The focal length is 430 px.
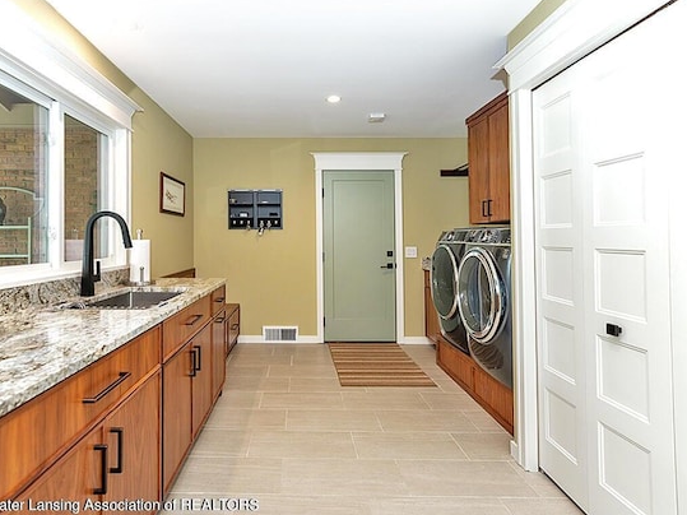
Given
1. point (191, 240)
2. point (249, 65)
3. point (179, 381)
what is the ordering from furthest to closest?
point (191, 240) > point (249, 65) > point (179, 381)

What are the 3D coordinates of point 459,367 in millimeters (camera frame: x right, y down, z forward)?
(956, 909, 3553)

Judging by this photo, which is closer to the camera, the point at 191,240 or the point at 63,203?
the point at 63,203

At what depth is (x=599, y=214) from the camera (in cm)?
171

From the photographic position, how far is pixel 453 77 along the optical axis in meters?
3.15

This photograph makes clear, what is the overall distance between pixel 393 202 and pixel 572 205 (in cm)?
325

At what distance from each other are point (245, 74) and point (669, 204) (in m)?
2.63

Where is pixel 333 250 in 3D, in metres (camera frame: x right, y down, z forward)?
(-0.12, -0.08, 5.04)

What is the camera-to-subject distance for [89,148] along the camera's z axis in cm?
280

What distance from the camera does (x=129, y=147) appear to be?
3.08m

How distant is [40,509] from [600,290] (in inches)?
74.6

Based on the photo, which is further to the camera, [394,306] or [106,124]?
[394,306]

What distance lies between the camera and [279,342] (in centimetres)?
498

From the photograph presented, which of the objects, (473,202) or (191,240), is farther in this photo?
(191,240)

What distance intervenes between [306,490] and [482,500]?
0.80 metres

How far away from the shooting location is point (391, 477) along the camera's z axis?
6.95ft

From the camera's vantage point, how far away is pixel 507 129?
2470 mm

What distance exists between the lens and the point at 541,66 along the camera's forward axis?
6.51ft

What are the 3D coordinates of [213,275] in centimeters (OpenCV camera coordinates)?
(-150, 21, 494)

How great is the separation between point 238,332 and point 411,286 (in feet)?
6.72

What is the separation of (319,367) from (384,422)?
132cm

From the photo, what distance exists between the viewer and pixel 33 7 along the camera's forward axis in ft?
6.52

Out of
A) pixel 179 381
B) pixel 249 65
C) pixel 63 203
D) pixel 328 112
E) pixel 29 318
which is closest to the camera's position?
pixel 29 318
